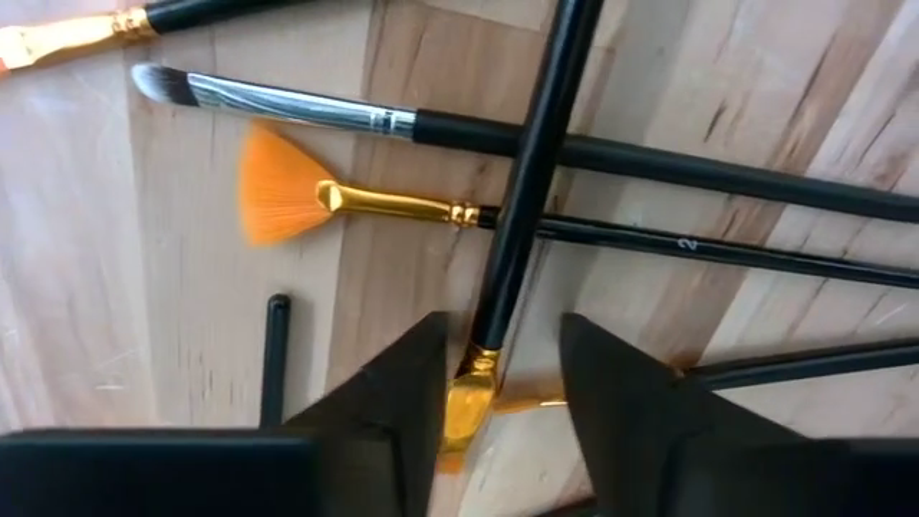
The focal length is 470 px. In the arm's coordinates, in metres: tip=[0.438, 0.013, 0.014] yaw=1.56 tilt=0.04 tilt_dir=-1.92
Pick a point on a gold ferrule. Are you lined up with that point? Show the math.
Gold ferrule: at (471, 395)
Spot straight below the gripper: (505, 343)
Gap right in the picture ~ -0.008 m
Gap up in the picture ~ -0.010 m
Picture right, in the arm's axes = (cos(yaw), sin(yaw)) = (cos(1.56), sin(1.56)) = (0.011, 1.000)
Picture up, in the arm's axes = (-sin(yaw), cos(yaw)) = (-1.000, 0.011)
Move = gap right * picture right + gap up * picture up = -0.008 * (0.011, 1.000) + (-0.010) * (-1.000, 0.011) = (0.010, -0.008) m
Goal = tip + move = (0.438, 0.013) + (0.010, -0.008) = (0.448, 0.005) m
Length of the move = sqrt(0.010**2 + (-0.008)**2) = 0.013 m
Lined up (within 0.02 m)? 0.013 < 0.02, so yes
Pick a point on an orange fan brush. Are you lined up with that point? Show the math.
Orange fan brush: at (287, 187)
Spot straight below the gripper: (505, 343)
Gap right in the picture ~ -0.044 m
Gap up in the picture ~ 0.039 m
Picture right, in the arm's axes = (cos(yaw), sin(yaw)) = (cos(1.56), sin(1.56)) = (0.011, 1.000)
Picture up, in the arm's axes = (-sin(yaw), cos(yaw)) = (-1.000, 0.011)
Move = gap right * picture right + gap up * picture up = -0.044 * (0.011, 1.000) + 0.039 * (-1.000, 0.011) = (-0.039, -0.044) m
Goal = tip + move = (0.438, 0.013) + (-0.039, -0.044) = (0.399, -0.031) m
Length of the move = sqrt((-0.039)**2 + (-0.044)**2) = 0.059 m
Lined up (within 0.02 m)? 0.059 >= 0.02, so no
